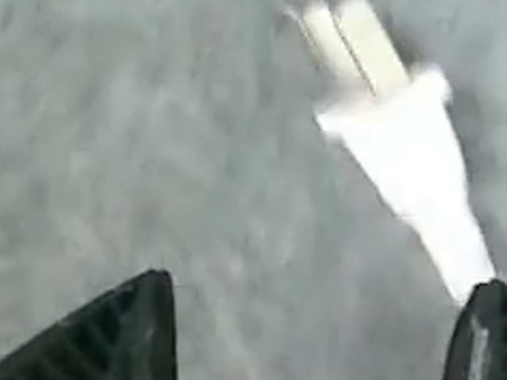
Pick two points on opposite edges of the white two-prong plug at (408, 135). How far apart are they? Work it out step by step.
Actual span ≈ 5.0 cm
Opposite edges: (306, 4), (480, 227)
Span in the image = √((480 − 306)² + (227 − 4)²) = 283 px
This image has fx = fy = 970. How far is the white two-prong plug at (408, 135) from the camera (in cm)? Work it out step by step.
Distance = focal length × actual span / span in the image = 970 × 5.0 / 283 = 17.1 cm
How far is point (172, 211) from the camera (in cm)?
18.0
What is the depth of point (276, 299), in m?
0.18
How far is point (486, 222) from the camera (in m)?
0.17
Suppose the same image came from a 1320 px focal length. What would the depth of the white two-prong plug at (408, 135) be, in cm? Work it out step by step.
Distance = focal length × actual span / span in the image = 1320 × 5.0 / 283 = 23.3 cm
